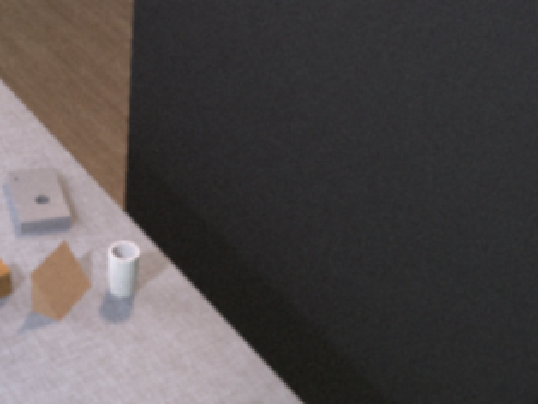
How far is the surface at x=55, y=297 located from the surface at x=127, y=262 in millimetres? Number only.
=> 94
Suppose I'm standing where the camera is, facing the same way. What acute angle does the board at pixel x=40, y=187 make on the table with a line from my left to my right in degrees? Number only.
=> 68
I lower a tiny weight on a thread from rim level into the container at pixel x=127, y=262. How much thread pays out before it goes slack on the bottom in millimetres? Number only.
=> 53
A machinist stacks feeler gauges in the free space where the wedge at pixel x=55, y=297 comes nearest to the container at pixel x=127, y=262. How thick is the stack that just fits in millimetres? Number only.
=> 22
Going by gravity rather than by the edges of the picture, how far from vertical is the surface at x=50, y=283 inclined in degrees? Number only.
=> 34
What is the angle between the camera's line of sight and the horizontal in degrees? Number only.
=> 36
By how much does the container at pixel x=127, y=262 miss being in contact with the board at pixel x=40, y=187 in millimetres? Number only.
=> 120
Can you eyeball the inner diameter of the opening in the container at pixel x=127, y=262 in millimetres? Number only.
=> 31
